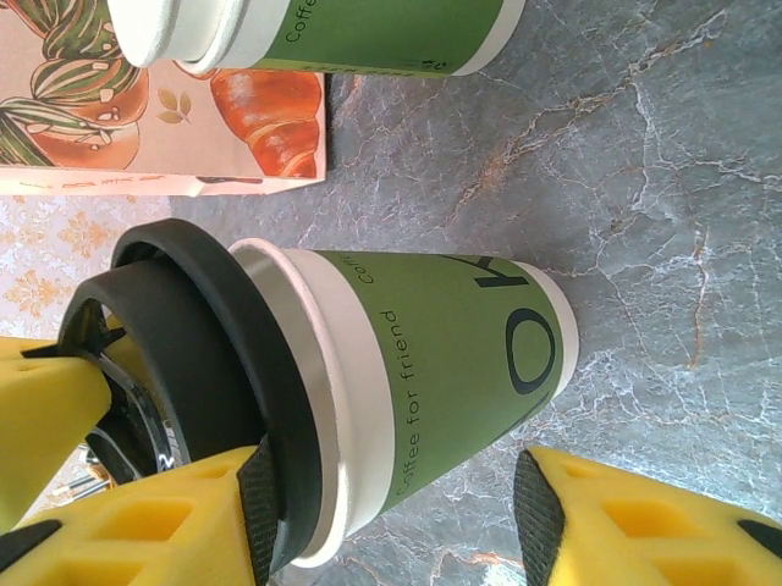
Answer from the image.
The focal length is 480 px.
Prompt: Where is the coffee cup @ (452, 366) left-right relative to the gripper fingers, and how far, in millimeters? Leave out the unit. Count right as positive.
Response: 14

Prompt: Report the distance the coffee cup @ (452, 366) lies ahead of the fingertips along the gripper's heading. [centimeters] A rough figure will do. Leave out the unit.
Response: 3

